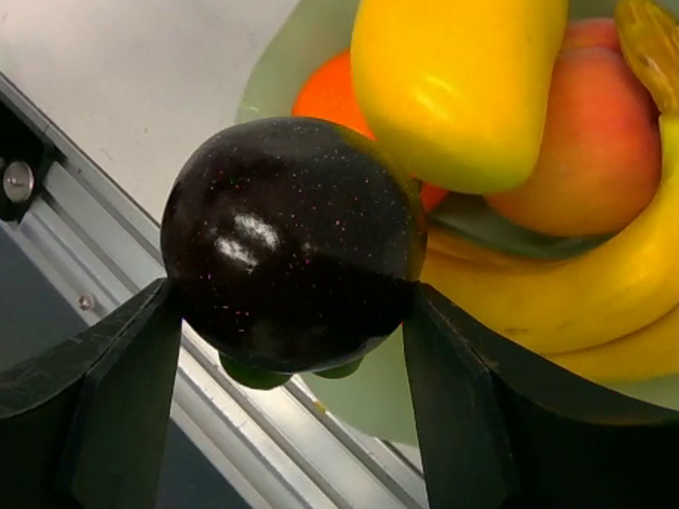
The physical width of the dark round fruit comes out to 2.3 in.
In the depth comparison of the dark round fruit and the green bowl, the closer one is the dark round fruit.
